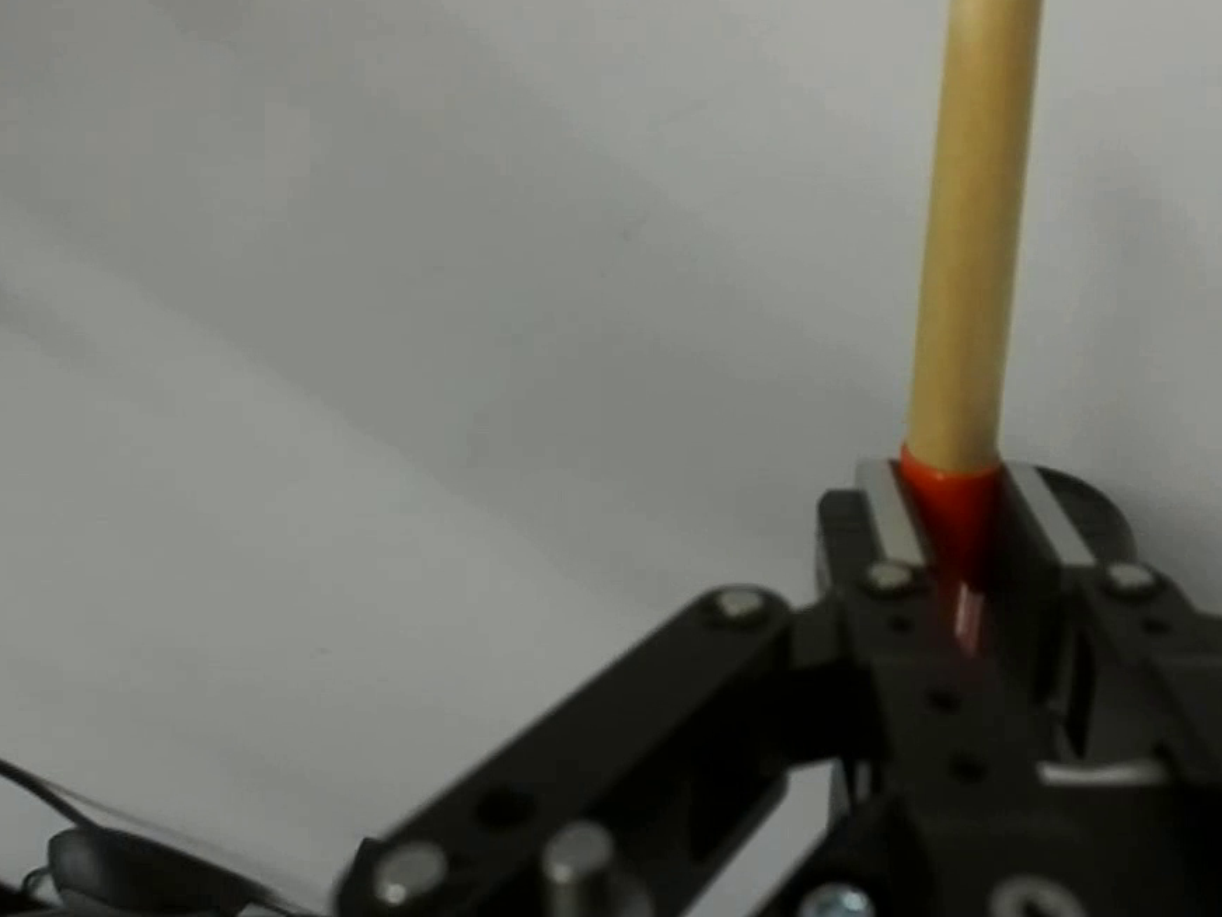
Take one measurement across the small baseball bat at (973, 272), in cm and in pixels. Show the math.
Actual size ≈ 1.3 cm
Edges: (921, 267), (1013, 277)
Size in the image = √((1013 - 921)² + (277 - 267)²) = 93 px
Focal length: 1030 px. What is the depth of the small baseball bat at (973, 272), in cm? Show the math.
Depth = focal length × actual size / size in the image = 1030 × 1.3 / 93 = 14.4 cm
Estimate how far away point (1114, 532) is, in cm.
27.3
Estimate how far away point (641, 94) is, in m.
0.218
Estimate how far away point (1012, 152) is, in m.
0.137
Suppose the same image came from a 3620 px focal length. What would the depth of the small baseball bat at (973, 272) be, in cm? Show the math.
Depth = focal length × actual size / size in the image = 3620 × 1.3 / 93 = 50.6 cm
